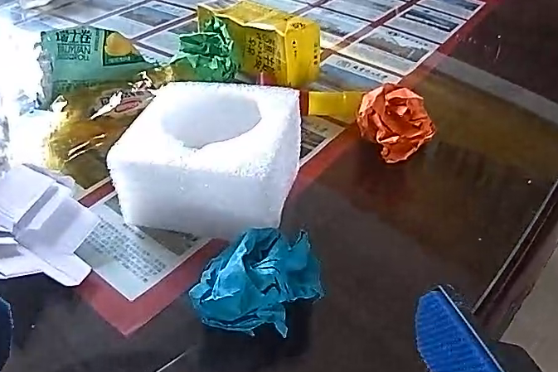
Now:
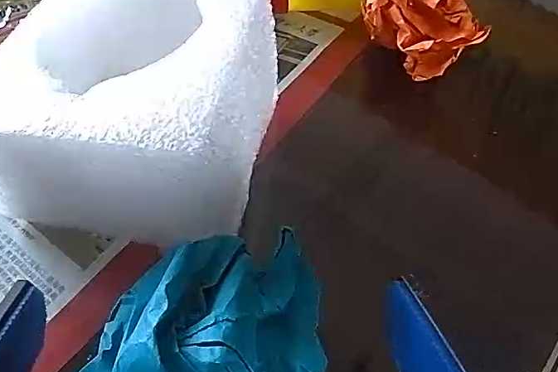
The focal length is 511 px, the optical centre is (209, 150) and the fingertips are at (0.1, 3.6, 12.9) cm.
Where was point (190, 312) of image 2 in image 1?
[255, 257]
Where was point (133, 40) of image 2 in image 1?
[222, 123]
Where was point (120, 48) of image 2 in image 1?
[215, 127]
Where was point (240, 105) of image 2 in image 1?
[282, 166]
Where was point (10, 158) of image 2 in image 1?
[150, 181]
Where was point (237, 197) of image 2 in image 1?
[277, 215]
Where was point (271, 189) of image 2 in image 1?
[291, 220]
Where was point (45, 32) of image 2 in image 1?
[166, 114]
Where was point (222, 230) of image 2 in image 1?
[271, 225]
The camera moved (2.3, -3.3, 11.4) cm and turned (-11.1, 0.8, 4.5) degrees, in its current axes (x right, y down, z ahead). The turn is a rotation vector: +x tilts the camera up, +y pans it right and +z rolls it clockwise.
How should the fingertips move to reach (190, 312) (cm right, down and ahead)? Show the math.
Same point in image 1: (255, 257)
Lens distortion: small
Without the rotation = (255, 257) rotated by (11.1, -0.8, -4.5) degrees = (251, 153)
Shift in y = 153 - 312 = -159 px
Pixels from centre = 153 - 150 = 3 px
Depth = (focal length * move down - pixels from centre * move ahead) / shift = (511 * (-3.3) - 3 * 11.4) / (-159) = (-1686.3 - 34.2) / (-159) = -1720.5 / (-159) = 10.8 cm
Right of the camera ≈ -0.4 cm
Down from the camera ≈ 3.6 cm
From the fingertips = (right, down, depth) - fingertips = (-0.4, 3.6, 10.8) - (0.1, 3.6, 12.9) = (-0.5, 0.0, -2.1) cm
Is that point where the fingertips would close? yes
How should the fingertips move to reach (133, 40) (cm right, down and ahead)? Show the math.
Same point in image 1: (222, 123)
Lens distortion: small
Without the rotation = (222, 123) rotated by (11.1, -0.8, -4.5) degrees = (209, 21)
Shift in x = 209 - 133 = 76 px
Pixels from centre = 209 - 209 = 0 px
Depth = (focal length * move right - pixels from centre * move ahead) / shift = (511 * 2.3 - 0 * 11.4) / 76 = (1175.3 - 0) / 76 = 1175.3 / 76 = 15.5 cm
Right of the camera = (x - centre x) * depth / focal length = (133 - 209) * 15.5 / 511 = -2.3 cm
Down from the camera = (y - centre y) * depth / focal length = (40 - 150) * 15.5 / 511 = -3.3 cm
From the fingertips = (right, down, depth) - fingertips = (-2.3, -3.3, 15.5) - (0.1, 3.6, 12.9) = (-2.4, -6.9, 2.6) cm
Is that point where the fingertips would close? no
